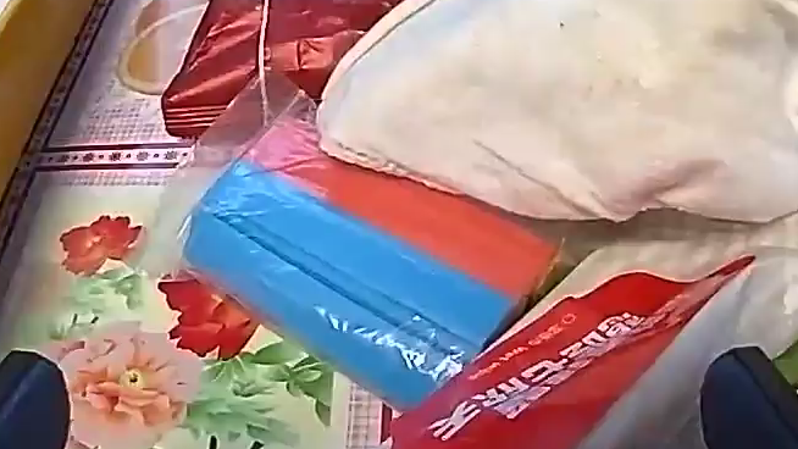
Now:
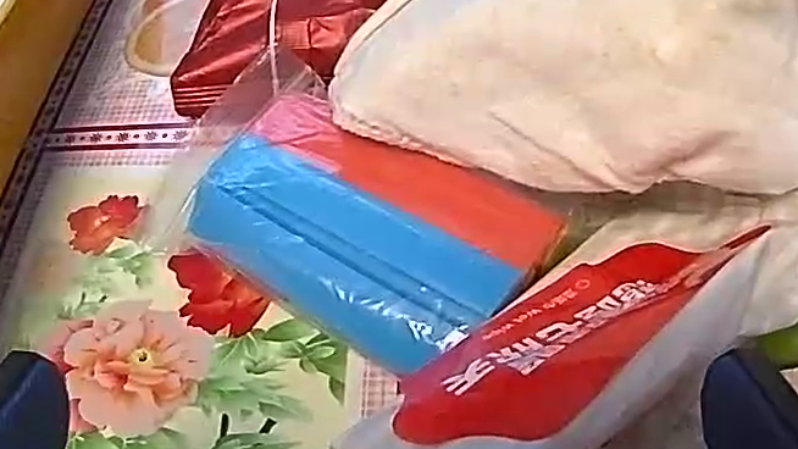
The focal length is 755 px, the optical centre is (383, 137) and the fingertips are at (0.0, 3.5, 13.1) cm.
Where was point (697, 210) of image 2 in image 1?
[684, 237]
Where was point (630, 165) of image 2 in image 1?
[615, 194]
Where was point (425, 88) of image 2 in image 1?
[410, 116]
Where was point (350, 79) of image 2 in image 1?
[337, 106]
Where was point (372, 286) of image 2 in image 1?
[364, 314]
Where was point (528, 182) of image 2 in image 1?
[515, 210]
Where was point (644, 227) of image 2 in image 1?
[631, 256]
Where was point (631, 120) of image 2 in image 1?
[615, 150]
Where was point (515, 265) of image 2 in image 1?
[505, 293]
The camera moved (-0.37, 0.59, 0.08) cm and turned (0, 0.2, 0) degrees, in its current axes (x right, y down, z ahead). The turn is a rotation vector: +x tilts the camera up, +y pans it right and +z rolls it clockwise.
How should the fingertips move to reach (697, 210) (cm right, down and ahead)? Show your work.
Same point in image 1: (684, 237)
Lens distortion: large, but it mostly cancels out here
With the camera's turn undone = (684, 237) rotated by (0, -0.2, 0) degrees = (681, 237)
Shift in y = 237 - 210 = 27 px
Pixels from centre = 237 - 137 = 100 px
Depth = (focal length × move down - pixels from centre × move ahead) / shift = (755 × 0.59 - 100 × 0.08) / 27 = (445.45 - 8) / 27 = 437.45 / 27 = 16.2 cm
Right of the camera ≈ 7.2 cm
Down from the camera ≈ 1.7 cm
From the fingertips = (right, down, depth) - fingertips = (7.2, 1.7, 16.2) - (0.0, 3.5, 13.1) = (7.2, -1.8, 3.1) cm
Between the fingers? no
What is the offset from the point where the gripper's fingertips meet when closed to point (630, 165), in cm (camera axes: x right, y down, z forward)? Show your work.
Same point in image 1: (615, 194)
Lens distortion: small
With the camera's turn undone = (615, 194) rotated by (0, -0.2, 0) degrees = (612, 194)
Shift in y = 194 - 165 = 29 px
Pixels from centre = 194 - 137 = 57 px
Depth = (focal length × move down - pixels from centre × move ahead) / shift = (755 × 0.59 - 57 × 0.08) / 29 = (445.45 - 4.56) / 29 = 440.89 / 29 = 15.2 cm
Right of the camera ≈ 5.2 cm
Down from the camera ≈ 0.6 cm
From the fingertips = (right, down, depth) - fingertips = (5.2, 0.6, 15.2) - (0.0, 3.5, 13.1) = (5.2, -2.9, 2.1) cm
Between the fingers? no
